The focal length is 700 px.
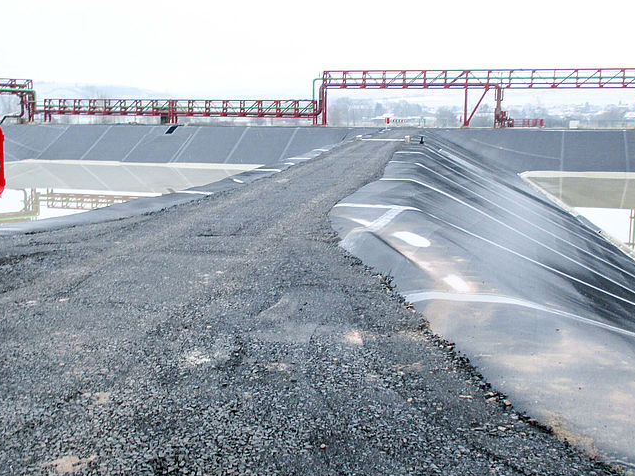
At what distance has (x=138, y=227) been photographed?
8276 mm

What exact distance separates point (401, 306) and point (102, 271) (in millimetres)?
2636

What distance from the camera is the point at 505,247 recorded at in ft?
28.3

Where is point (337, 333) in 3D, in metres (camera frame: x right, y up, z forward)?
(0.12, -0.59, 4.36)

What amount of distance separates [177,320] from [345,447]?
77.4 inches

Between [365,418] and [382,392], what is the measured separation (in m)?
0.31

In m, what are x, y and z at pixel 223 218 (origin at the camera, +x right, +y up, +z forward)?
(-1.19, 0.25, 8.82)

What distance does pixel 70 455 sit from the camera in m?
2.81

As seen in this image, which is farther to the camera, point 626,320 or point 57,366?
point 626,320

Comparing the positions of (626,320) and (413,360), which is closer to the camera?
(413,360)

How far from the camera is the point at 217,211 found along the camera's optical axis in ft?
31.1

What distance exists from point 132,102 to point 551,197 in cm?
2664

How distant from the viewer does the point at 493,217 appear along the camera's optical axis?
11.7 m

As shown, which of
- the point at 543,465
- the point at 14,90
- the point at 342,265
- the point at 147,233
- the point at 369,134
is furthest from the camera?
the point at 14,90

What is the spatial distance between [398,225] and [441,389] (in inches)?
167

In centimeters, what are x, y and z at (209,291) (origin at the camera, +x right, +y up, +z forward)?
(-82, -41, 530)

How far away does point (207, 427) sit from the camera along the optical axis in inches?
121

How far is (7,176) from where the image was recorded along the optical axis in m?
26.0

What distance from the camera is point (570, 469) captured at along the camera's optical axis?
2827 mm

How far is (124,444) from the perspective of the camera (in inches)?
114

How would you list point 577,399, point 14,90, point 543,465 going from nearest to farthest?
point 543,465 → point 577,399 → point 14,90

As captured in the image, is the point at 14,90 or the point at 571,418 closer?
the point at 571,418

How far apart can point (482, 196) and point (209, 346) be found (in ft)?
36.7
